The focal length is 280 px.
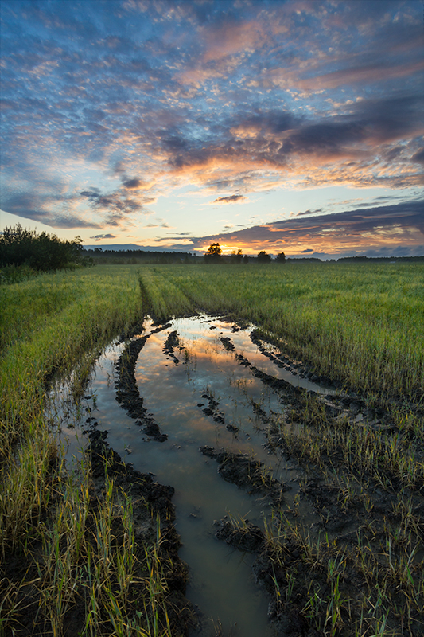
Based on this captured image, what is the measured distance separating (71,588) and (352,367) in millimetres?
6283

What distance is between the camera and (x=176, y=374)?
6969 mm

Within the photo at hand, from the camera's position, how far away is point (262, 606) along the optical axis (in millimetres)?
2299

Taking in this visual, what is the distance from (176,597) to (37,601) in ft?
3.50

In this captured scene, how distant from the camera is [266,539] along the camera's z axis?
2.78 metres

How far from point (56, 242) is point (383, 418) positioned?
4891cm

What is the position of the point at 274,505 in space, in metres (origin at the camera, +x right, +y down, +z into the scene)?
(0.70, 2.11, 3.21)

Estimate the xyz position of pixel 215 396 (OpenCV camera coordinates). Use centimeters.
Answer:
(8, 160, 586)

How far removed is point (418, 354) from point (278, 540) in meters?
5.97

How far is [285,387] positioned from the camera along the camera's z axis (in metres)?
6.18

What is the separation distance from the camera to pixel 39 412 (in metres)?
4.88

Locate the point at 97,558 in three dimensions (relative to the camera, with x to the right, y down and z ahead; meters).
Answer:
(-1.04, 2.18, 2.58)

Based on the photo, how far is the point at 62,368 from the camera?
7.12 metres

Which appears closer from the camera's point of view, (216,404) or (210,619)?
(210,619)

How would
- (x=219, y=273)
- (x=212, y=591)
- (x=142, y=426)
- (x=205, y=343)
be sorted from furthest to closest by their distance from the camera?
(x=219, y=273), (x=205, y=343), (x=142, y=426), (x=212, y=591)

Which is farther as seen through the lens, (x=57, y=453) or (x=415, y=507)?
(x=57, y=453)

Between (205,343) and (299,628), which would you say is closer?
(299,628)

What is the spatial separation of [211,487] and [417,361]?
564cm

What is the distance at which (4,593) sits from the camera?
7.50 feet

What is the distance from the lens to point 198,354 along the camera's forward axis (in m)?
8.37

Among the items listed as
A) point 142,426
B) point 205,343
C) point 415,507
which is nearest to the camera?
point 415,507

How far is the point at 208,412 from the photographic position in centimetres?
522

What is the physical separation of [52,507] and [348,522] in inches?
126
